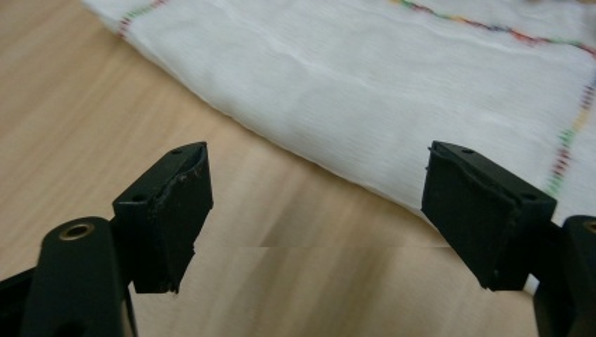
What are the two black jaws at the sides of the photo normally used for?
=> Gripping and holding objects
I need to know: is the point at [260, 205] nearer the camera than the point at [350, 31] is? Return a boolean.
=> True
Check if the point at [235, 260] is closer to camera than the point at [148, 86]. Return a boolean.
=> True
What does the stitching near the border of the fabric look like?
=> It is a thin line of stitches that changes between colours such as red, green and yellow.
distance from camera to the cloth at [366, 77]? Answer in cm. Tell me briefly.
=> About 16.1 centimeters from the camera.
What is the distance between the camera and the point at [380, 91]? Answer in cm. Answer in a sentence.
=> That's 15.7 centimeters.
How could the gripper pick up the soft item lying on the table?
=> It could pinch a fold or edge of the cloth between its fingers and lift gently.
